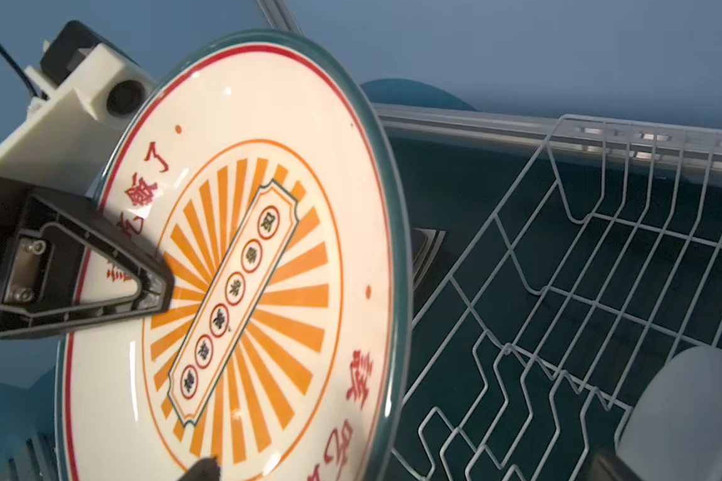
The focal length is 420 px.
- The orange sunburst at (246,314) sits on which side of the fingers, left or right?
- Left
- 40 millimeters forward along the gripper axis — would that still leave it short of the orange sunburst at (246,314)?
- Yes
